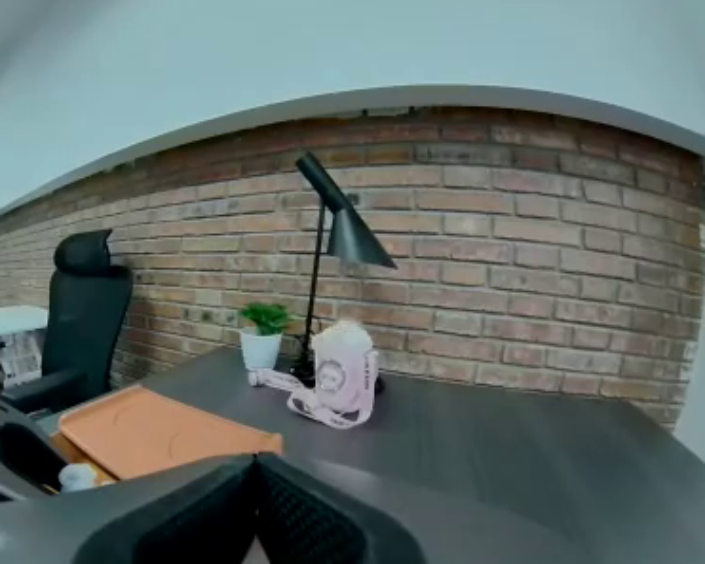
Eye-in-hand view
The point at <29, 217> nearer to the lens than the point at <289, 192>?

no

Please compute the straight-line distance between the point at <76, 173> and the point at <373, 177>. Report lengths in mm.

The actual distance between the point at <76, 173> and the point at <373, 177> is close to 1220 millimeters.

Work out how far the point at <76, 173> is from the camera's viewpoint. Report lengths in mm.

The image puts the point at <76, 173> at a depth of 841 millimeters.

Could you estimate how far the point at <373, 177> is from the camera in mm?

The depth at the point at <373, 177> is 778 millimeters.

